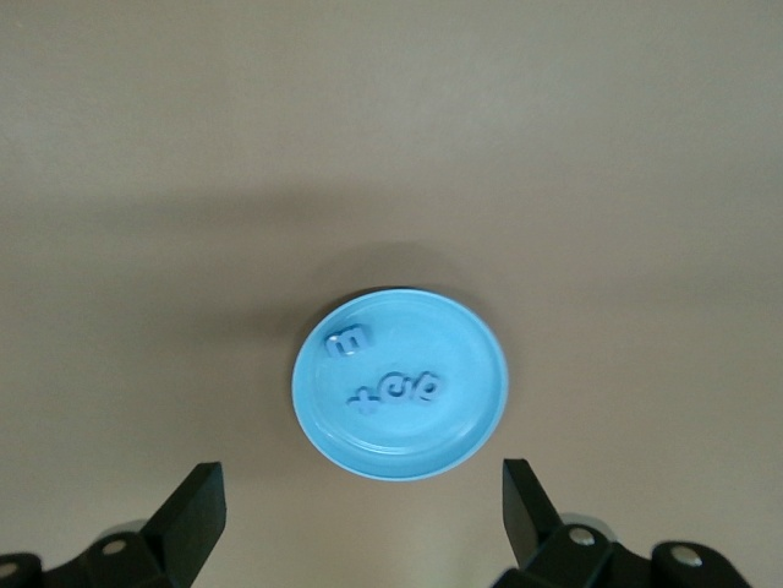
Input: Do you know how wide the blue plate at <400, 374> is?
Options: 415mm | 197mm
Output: 197mm
